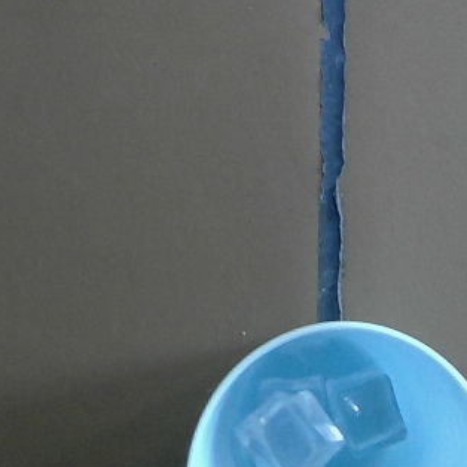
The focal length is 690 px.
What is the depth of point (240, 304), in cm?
25.3
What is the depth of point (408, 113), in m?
0.265
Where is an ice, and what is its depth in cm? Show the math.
Pixel: (290, 437)
Opposite edges: (256, 463), (326, 413)
Span in pixels = √((326 − 256)² + (463 − 413)²) = 86 px
Real span ≈ 2.9 cm
Depth = focal length × real span / span in pixels = 690 × 2.9 / 86 = 23.3 cm
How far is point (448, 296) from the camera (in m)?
0.255
